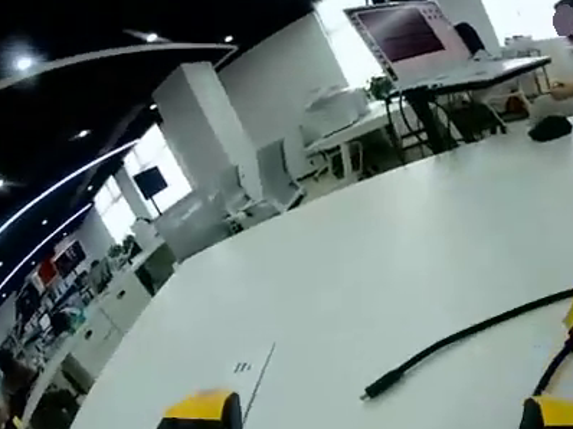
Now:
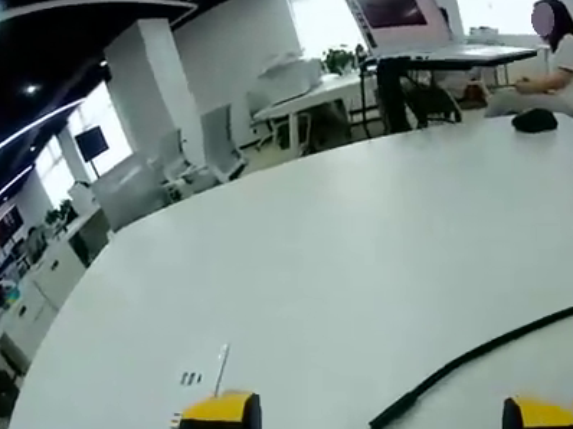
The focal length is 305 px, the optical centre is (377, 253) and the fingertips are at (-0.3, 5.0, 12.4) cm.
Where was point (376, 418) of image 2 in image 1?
[371, 385]
